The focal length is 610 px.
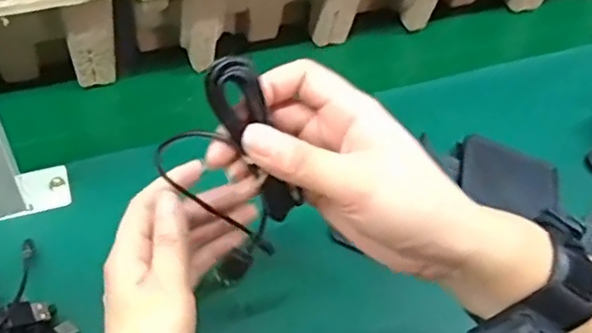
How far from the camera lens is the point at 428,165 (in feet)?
0.982

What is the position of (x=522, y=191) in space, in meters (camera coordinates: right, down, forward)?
(0.175, 0.020, 0.501)

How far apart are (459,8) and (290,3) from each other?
198 mm

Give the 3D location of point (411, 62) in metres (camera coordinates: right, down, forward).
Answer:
(0.112, -0.104, 0.630)

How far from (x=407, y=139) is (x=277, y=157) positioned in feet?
0.208

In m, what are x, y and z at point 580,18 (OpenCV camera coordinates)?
(0.314, -0.165, 0.722)

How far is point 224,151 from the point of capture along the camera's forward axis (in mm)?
302

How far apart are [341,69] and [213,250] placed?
296 millimetres

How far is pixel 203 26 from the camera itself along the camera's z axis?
1.723ft

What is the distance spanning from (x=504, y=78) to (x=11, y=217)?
1.547 feet

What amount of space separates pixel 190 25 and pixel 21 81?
0.164m

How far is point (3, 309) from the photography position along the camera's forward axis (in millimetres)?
346

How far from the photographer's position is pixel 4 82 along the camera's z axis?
1.731ft

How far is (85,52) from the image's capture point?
505 mm

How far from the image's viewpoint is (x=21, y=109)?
21.48 inches

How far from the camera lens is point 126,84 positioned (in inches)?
23.01

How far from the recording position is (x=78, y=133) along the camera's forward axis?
58.5cm
